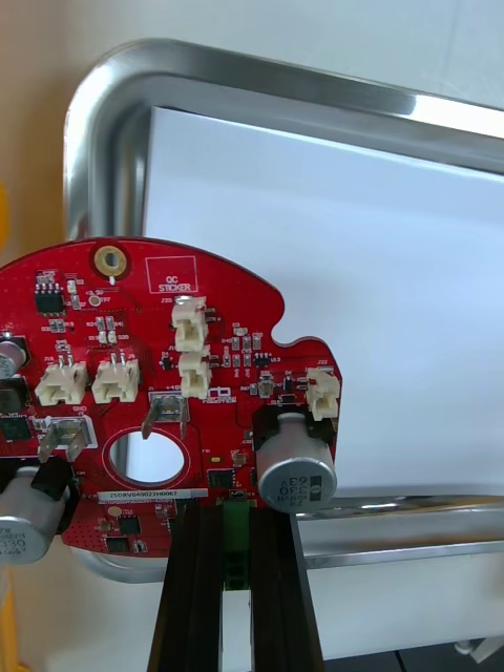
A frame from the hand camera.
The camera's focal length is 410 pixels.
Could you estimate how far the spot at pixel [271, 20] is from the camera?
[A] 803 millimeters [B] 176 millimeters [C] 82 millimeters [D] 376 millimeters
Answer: [B] 176 millimeters
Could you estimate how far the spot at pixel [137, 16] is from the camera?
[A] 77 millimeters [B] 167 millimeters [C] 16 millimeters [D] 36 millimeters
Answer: [B] 167 millimeters
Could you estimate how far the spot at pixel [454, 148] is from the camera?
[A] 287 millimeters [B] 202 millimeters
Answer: [B] 202 millimeters
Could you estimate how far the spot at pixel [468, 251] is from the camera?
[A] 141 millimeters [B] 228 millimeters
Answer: [B] 228 millimeters
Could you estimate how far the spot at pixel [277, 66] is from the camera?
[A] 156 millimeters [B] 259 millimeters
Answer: [A] 156 millimeters
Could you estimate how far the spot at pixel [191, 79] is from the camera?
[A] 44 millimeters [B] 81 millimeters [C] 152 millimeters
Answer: [C] 152 millimeters
